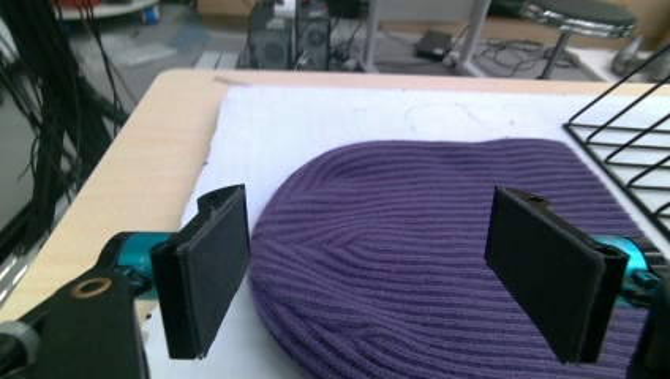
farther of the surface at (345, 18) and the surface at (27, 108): The surface at (345, 18)
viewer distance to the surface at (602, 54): 232 cm
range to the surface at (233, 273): 9 cm
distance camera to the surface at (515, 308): 18 cm
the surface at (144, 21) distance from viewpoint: 226 cm
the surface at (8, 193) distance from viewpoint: 113 cm
